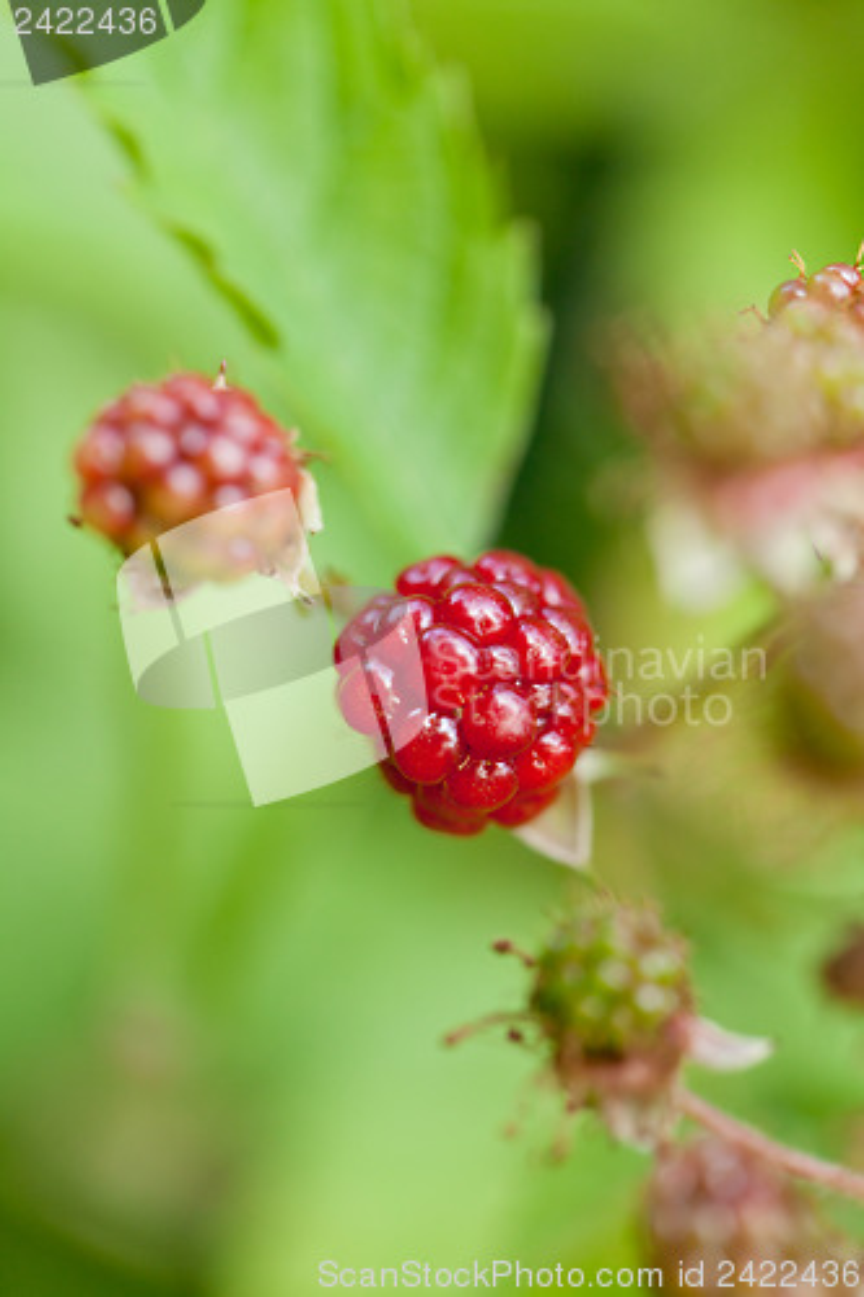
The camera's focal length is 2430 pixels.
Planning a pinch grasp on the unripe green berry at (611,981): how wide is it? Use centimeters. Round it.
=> 1 cm
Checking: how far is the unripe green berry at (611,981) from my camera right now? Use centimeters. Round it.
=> 16 cm
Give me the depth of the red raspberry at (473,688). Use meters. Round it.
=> 0.14 m
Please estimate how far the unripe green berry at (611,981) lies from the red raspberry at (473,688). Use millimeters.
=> 29 mm
